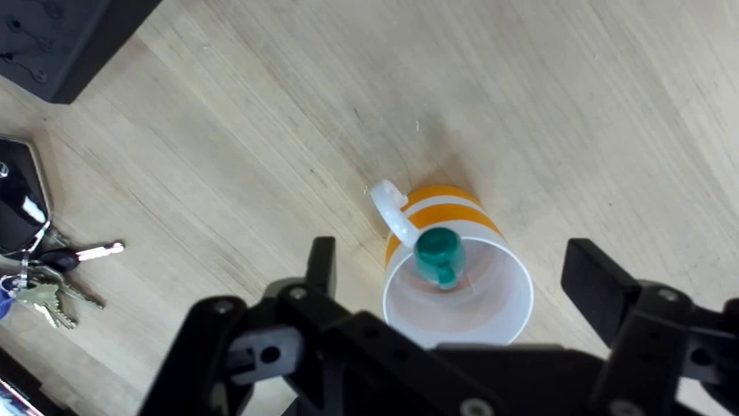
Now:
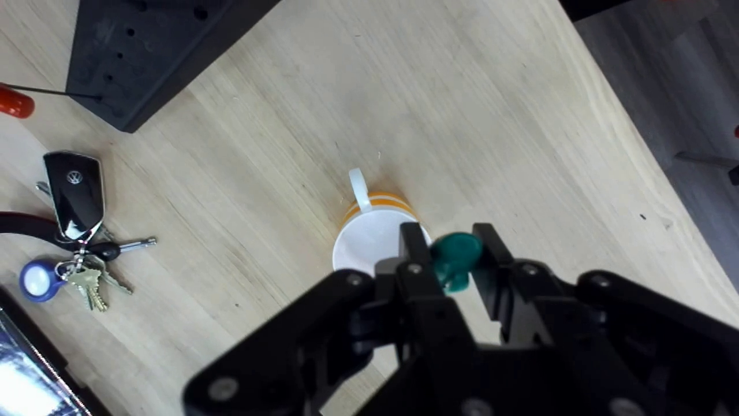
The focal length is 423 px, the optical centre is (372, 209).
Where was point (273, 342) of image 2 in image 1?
on the gripper
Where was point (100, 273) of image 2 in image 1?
[58, 287]
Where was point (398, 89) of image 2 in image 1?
[446, 25]
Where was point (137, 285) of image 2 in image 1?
[108, 298]
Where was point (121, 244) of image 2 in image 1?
[80, 249]
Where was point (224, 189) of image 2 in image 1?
[204, 177]
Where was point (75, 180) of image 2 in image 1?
[2, 173]
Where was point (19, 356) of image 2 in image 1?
out of view
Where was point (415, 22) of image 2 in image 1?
out of view
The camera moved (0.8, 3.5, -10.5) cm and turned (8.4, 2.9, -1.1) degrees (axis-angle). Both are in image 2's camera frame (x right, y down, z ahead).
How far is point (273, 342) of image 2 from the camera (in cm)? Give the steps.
In image 1: it moves with the camera, so can't triangulate
Depth ~ 9.4 cm
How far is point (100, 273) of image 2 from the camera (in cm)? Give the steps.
In image 1: (58, 287)
Lens distortion: small
Without the rotation = (58, 287) rotated by (-8.4, -2.9, 1.1) degrees = (8, 351)
Parallax in x = 8 - 100 = -92 px
Pixels from centre = 8 - 372 = -364 px
Depth = (focal length * move right - pixels from centre * move ahead) / parallax = (423 * 0.8 - (-364) * (-10.5)) / (-92) = (338.4 - 3822) / (-92) = -3483.6 / (-92) = 37.9 cm
